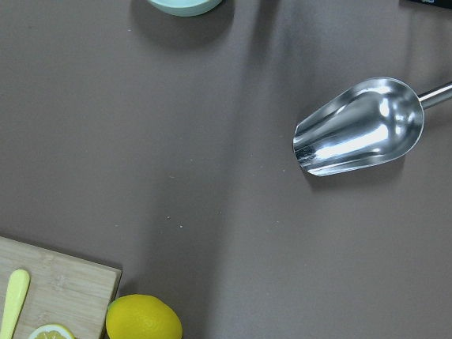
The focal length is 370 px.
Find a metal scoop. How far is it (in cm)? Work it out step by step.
Location: (371, 124)
Edges: (380, 77), (414, 145)
Size in the image = √((414 - 380)² + (145 - 77)²) = 76 px
True size ≈ 8.7 cm
Depth = focal length × true size / size in the image = 370 × 8.7 / 76 = 42.4 cm
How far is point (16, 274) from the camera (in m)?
0.421
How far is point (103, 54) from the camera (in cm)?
46.9
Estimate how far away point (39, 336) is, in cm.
41.7
